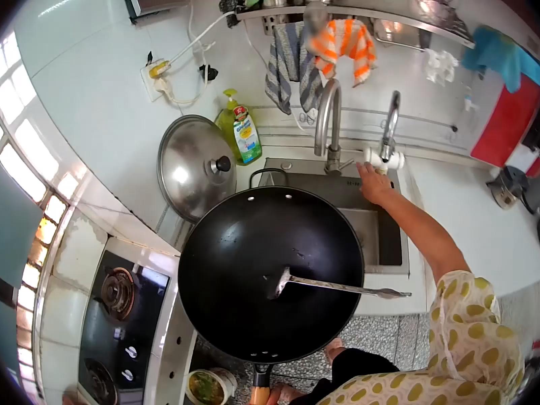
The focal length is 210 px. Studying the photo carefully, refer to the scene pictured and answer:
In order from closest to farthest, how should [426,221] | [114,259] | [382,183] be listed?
[426,221], [382,183], [114,259]

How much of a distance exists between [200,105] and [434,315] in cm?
75.7

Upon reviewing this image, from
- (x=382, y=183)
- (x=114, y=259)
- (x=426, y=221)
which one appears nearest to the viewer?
(x=426, y=221)

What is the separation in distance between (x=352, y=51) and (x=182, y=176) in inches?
20.29

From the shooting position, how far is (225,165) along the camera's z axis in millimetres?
545

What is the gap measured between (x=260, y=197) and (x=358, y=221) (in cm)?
51.3

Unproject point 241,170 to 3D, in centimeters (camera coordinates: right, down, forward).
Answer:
(-10.8, -11.9, 77.5)

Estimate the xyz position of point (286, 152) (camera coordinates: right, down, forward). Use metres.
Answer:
(0.064, -0.196, 0.803)

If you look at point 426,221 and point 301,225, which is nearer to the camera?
point 426,221

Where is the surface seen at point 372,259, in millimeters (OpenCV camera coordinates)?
(413, 234, 747)

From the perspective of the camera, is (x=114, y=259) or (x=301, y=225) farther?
(x=114, y=259)

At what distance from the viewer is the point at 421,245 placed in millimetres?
292

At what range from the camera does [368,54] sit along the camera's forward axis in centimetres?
31.5

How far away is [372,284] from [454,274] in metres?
0.314

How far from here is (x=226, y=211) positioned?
0.475 m

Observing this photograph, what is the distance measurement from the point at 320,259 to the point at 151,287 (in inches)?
21.05

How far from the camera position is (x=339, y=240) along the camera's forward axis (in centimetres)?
39.3

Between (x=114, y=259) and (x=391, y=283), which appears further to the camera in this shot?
(x=114, y=259)

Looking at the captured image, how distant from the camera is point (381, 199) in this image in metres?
0.404

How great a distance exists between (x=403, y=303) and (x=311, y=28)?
720 mm

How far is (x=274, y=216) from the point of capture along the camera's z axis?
46.8 centimetres

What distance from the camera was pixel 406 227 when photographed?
33.2 centimetres

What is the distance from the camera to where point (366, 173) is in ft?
1.564
